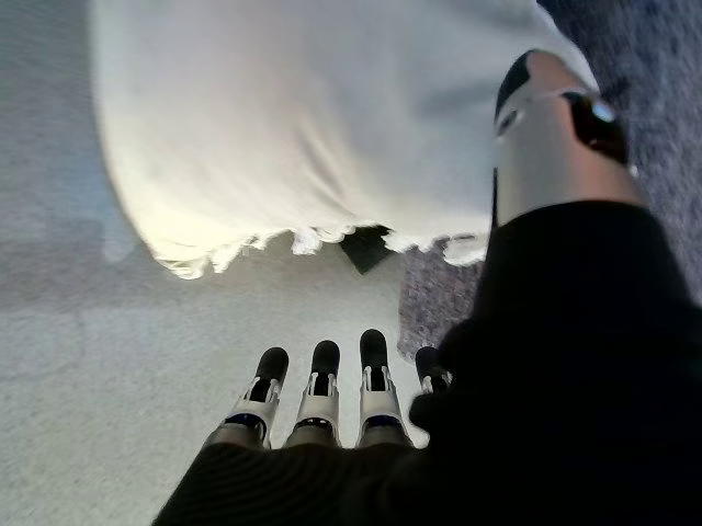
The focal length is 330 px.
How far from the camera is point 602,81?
0.489 ft

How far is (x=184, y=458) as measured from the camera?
39.5cm

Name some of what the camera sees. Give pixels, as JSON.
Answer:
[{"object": "cushion", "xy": [296, 122]}]
